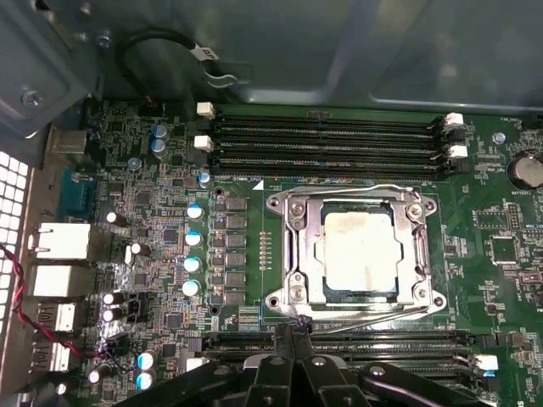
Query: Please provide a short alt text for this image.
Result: An overhead view of a computer's interior with a black gripper reaching in.
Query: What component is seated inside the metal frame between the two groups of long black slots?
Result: A processor
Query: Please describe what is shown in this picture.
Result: The picture shows a green computer motherboard inside a metal case, viewed from above, with a processor held in its socket, long black memory slots, and part of a black gripper at the bottom edge.
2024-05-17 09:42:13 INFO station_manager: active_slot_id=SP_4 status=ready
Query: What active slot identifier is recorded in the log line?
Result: The recorded active slot identifier is SP_4.
Query: Report the depth value at the green board at pixel x=169, y=169.
Result: 19.9cm
